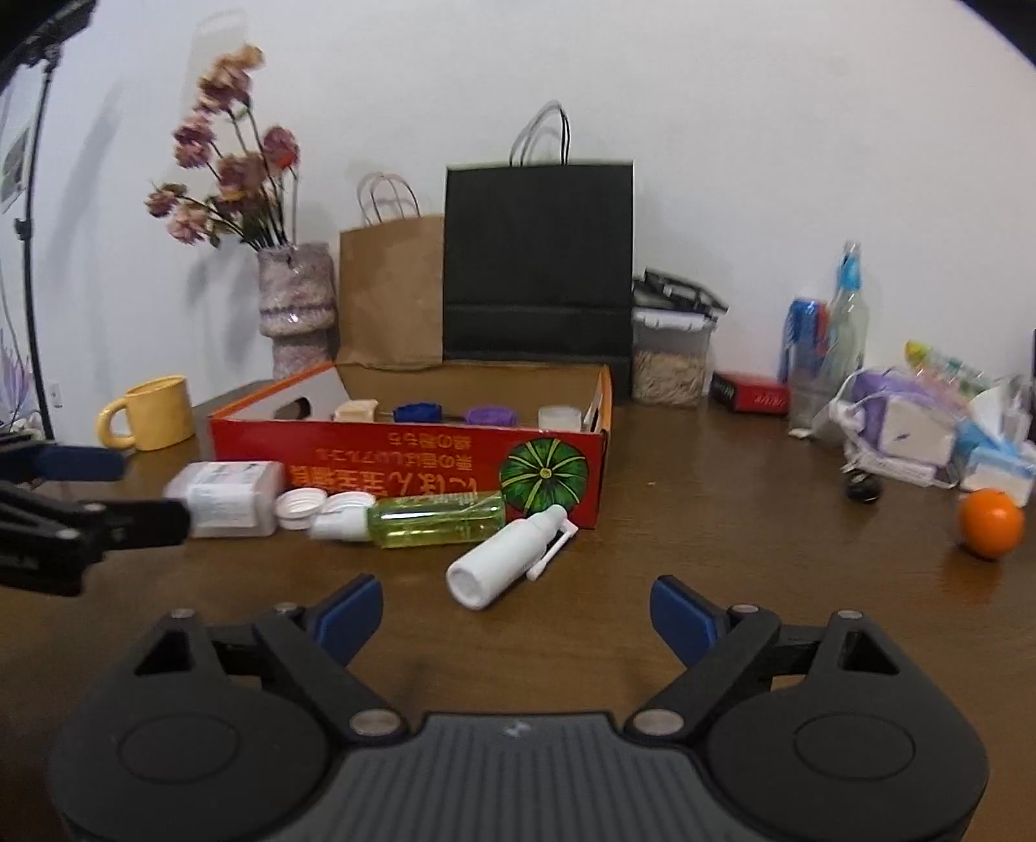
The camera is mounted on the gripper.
which way does the white spray bottle seen at (x=512, y=564) move in the image to get to the yellow mug seen at (x=153, y=414), up or down?
up
Going by the photo, to move the white spray bottle seen at (x=512, y=564) to where the red case seen at (x=752, y=392) is, would you go right or left?
right
where is the yellow mug seen at (x=153, y=414) relative to the green spray bottle seen at (x=434, y=519) in camera left/right, up/down, forward/back terms? Report lengths in cm. Use signs: + is right and up and forward.
-40.1, +9.8, +16.8
Is a finger opening of 4cm wide enough for the white spray bottle seen at (x=512, y=564)?
Yes
Keeping the red case seen at (x=752, y=392) where it is, which way must the brown bag seen at (x=389, y=291) be moved to reach it, right or left?
right
Getting the white pill bottle seen at (x=227, y=496) to the red case seen at (x=752, y=392) means moving it which way on screen, right or left?
right
